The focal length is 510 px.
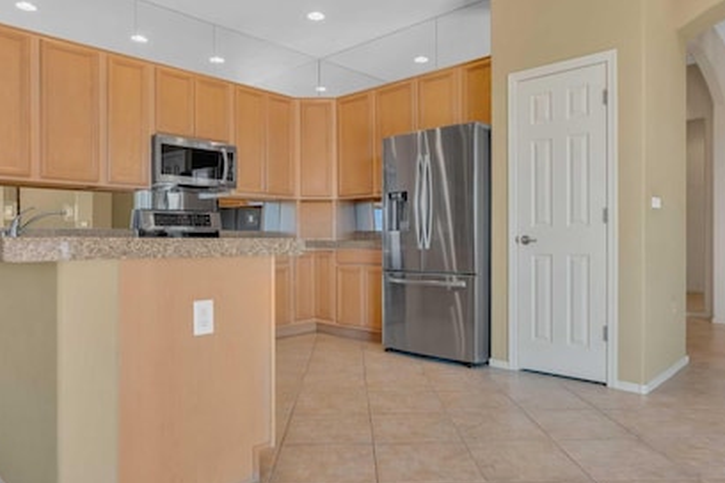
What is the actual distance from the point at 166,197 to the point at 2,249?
10.3 ft

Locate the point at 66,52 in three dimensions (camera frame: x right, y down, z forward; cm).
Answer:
(-225, -144, 401)

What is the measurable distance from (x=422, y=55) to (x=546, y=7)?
1.95 metres

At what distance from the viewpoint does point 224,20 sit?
5041 millimetres

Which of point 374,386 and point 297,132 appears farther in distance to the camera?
point 297,132

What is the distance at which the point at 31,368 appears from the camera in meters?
1.59

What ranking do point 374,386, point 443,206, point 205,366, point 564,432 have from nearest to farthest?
point 205,366 < point 564,432 < point 374,386 < point 443,206

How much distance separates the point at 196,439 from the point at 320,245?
11.8ft

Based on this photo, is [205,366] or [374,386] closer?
[205,366]

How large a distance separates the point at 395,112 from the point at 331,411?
3.06m

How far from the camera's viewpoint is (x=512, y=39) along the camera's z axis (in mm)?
3667

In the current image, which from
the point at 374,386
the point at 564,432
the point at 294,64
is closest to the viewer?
the point at 564,432

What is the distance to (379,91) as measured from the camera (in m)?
5.07

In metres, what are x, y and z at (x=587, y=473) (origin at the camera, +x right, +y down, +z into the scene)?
(0.90, 0.93, 2.00)

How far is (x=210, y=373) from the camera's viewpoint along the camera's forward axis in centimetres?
184

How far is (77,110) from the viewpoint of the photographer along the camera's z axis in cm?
407

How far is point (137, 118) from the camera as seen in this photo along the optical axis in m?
4.38

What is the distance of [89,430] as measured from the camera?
4.91 feet

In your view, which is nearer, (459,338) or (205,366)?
(205,366)

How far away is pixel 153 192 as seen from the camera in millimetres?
4363

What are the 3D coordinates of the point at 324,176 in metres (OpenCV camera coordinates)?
(-0.40, -0.69, 5.49)

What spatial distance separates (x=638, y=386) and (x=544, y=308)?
74 centimetres

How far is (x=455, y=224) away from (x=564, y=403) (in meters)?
1.51
